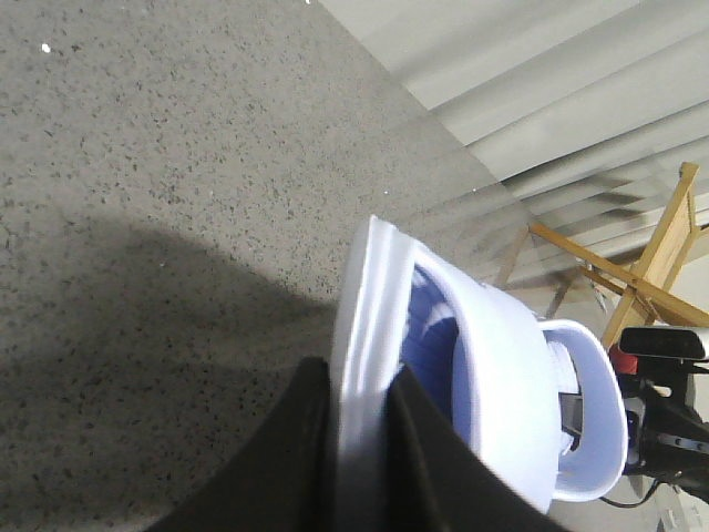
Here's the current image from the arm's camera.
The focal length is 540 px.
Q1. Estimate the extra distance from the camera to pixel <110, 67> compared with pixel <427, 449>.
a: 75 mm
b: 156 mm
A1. b

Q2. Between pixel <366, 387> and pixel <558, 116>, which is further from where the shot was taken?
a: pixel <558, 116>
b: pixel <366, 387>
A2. a

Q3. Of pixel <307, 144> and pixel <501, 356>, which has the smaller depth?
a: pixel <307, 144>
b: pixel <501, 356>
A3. b

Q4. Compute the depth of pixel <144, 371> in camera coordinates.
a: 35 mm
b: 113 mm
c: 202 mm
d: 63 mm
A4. c

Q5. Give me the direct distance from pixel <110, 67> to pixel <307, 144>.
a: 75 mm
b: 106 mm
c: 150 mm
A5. c

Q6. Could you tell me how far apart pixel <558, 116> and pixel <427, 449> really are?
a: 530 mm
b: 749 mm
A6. b

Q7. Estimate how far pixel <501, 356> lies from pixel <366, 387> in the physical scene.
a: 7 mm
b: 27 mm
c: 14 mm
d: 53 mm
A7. d

